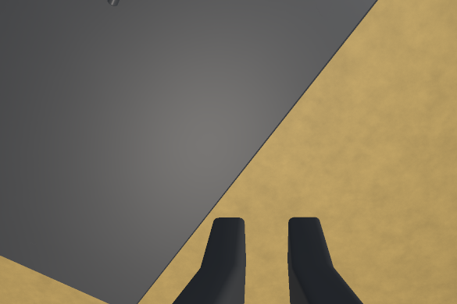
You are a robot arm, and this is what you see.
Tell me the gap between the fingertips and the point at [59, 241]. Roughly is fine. approx. 43 centimeters
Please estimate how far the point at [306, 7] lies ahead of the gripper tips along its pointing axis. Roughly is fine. approx. 27 centimeters
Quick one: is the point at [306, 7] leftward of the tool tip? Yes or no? no
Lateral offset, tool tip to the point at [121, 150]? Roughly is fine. left 14 centimeters
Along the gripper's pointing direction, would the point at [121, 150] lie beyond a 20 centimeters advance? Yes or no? yes
